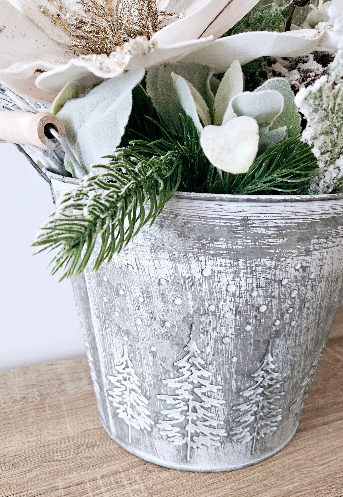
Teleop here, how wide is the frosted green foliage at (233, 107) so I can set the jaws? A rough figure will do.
6 centimeters
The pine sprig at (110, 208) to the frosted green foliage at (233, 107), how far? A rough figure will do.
9 centimeters
